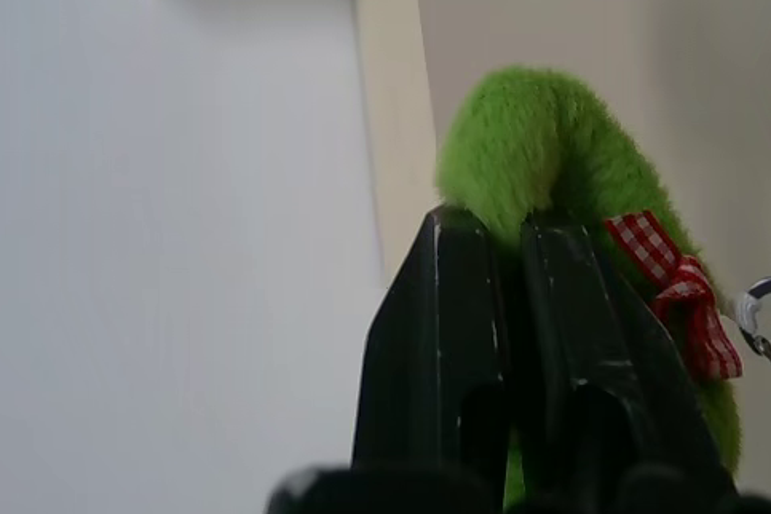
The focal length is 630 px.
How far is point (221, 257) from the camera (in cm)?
60.6
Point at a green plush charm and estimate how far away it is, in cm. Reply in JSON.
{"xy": [537, 144], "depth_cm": 9.3}
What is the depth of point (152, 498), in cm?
57.8
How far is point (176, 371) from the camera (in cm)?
59.1
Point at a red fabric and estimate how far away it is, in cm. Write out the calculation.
Location: (679, 273)
Endpoints: (636, 215), (727, 378)
Span in the image = √((727 − 636)² + (378 − 215)²) = 187 px
Actual span ≈ 2.6 cm
Distance = focal length × actual span / span in the image = 630 × 2.6 / 187 = 8.8 cm
